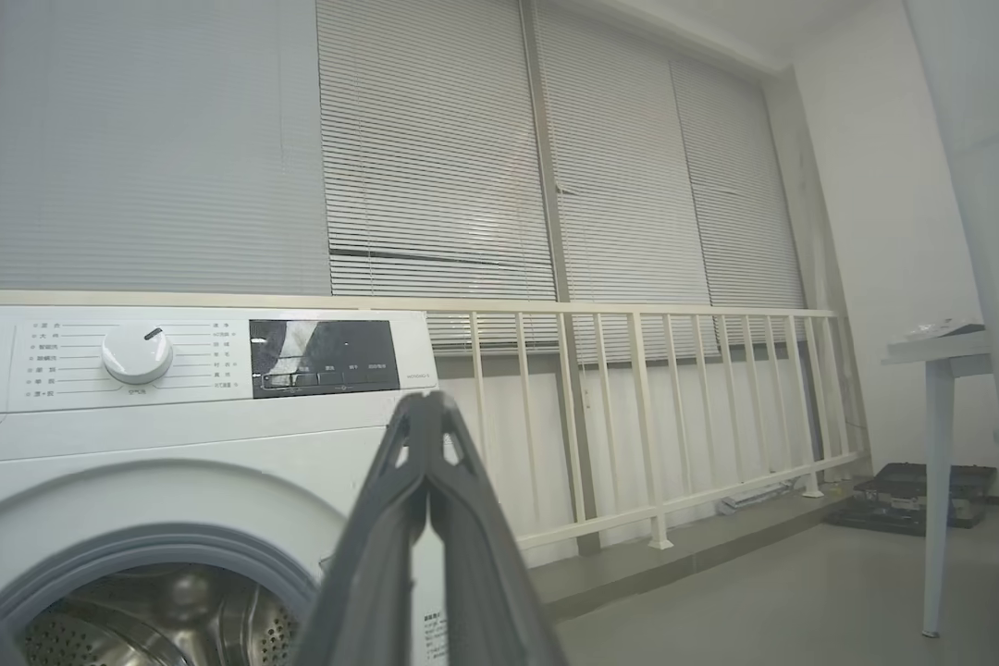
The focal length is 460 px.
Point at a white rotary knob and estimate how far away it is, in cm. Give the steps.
Pixel: (137, 348)
Endpoints: (102, 353), (172, 353)
Span in pixels = 172 - 102 = 70 px
Actual span ≈ 5.8 cm
Distance = focal length · actual span / span in pixels = 460 · 5.8 / 70 = 38.1 cm
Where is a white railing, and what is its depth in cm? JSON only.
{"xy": [704, 424], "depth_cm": 159.1}
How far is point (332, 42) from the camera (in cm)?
140.2
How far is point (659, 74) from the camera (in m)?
1.881
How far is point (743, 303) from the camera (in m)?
1.840
